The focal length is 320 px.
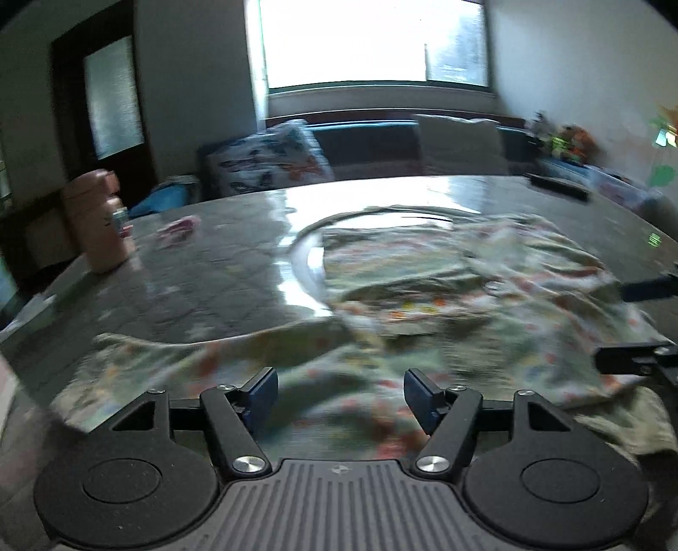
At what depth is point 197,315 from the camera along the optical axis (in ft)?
0.896

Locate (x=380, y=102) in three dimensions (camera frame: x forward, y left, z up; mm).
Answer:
(2249, -322, 1624)

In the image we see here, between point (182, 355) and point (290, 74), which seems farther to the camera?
point (290, 74)

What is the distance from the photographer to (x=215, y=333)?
0.250 metres

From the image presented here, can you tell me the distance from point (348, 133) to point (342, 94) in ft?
2.637

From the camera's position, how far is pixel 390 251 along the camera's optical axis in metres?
0.352

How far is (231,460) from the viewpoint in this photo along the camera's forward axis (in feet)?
0.202

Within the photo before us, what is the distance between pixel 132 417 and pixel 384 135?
1998 millimetres

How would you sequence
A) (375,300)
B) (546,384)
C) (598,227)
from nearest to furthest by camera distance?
1. (546,384)
2. (375,300)
3. (598,227)

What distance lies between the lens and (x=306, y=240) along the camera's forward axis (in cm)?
39.7

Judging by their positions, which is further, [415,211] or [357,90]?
[357,90]

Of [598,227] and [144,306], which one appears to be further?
[598,227]

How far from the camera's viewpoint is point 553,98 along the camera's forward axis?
157.2cm

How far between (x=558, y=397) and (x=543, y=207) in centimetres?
45.3

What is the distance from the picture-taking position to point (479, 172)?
1737 millimetres

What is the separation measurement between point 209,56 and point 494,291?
216.1cm

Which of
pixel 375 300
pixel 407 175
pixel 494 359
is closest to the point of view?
pixel 494 359

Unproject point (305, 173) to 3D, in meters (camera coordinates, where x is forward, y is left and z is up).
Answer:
(1.583, 0.194, 0.665)

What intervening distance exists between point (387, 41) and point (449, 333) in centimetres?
292.7

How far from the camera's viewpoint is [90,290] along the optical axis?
338mm

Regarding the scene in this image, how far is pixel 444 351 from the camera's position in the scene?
0.687 feet

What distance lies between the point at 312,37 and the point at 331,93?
23.88 inches

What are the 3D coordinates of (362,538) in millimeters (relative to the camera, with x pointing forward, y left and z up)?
(41, -3, -40)
